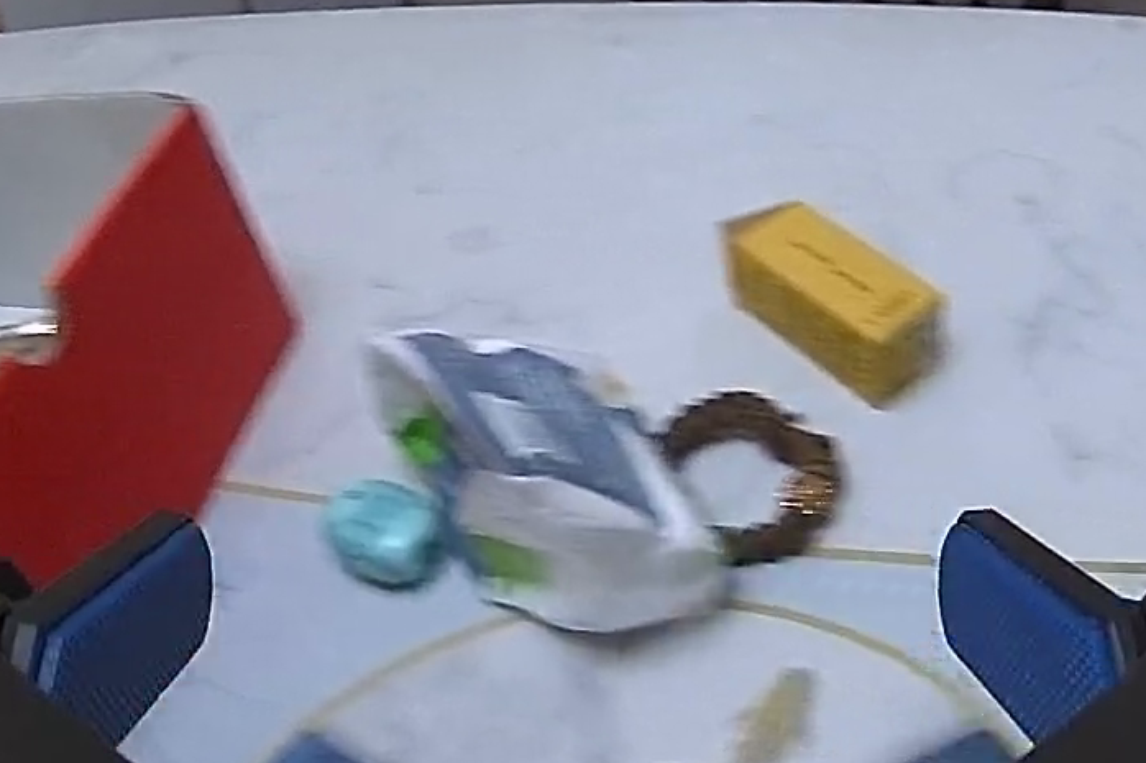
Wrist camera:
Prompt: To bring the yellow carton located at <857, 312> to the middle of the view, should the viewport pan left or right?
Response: Right

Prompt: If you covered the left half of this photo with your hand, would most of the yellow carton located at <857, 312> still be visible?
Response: Yes

